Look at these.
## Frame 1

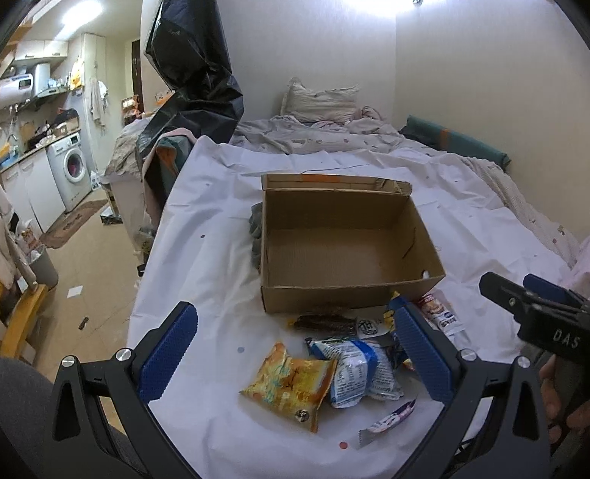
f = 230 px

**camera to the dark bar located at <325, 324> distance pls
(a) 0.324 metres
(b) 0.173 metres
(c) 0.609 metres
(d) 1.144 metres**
a

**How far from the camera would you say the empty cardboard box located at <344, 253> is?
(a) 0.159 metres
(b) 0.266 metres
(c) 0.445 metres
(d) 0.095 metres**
c

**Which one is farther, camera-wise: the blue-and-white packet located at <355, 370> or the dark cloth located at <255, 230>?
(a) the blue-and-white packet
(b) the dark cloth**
b

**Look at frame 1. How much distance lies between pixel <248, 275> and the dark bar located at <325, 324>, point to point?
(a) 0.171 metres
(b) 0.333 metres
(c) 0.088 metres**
a

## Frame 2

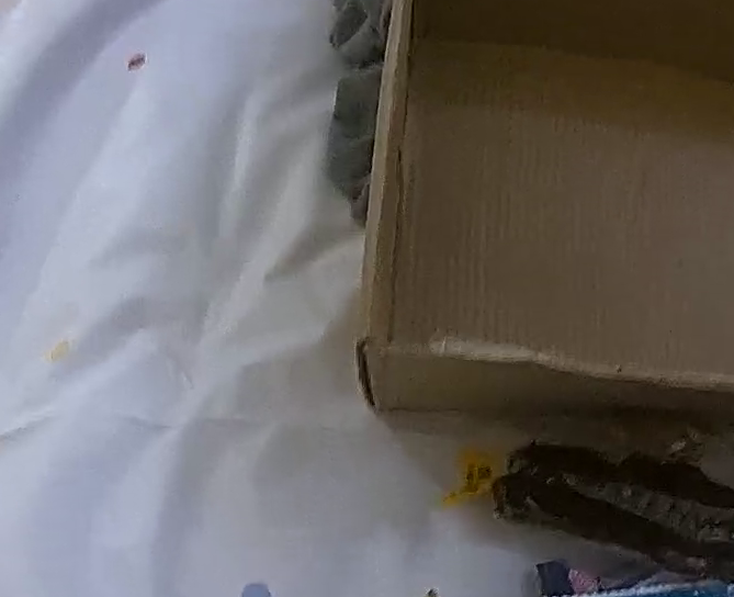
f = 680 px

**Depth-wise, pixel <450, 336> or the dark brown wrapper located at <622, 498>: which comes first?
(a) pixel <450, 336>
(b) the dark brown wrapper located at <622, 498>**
b

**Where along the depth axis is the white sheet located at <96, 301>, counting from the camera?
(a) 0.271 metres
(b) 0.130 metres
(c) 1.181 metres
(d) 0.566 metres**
a

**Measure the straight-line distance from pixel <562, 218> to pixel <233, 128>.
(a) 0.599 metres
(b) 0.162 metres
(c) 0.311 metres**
b

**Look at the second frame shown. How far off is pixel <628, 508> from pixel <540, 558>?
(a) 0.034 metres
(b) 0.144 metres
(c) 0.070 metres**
a

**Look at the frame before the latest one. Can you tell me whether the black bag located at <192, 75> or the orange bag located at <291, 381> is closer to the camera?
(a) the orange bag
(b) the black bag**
a

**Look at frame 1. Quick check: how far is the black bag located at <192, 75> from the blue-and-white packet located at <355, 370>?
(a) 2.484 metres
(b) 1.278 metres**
b

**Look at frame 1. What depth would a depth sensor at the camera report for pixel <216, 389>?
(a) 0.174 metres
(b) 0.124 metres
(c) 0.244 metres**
c

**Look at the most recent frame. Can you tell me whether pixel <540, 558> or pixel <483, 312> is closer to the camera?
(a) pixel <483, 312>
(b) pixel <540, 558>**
b

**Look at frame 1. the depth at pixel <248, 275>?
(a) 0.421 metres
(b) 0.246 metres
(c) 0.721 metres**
a

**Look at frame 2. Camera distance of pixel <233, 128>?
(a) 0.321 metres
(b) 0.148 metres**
a

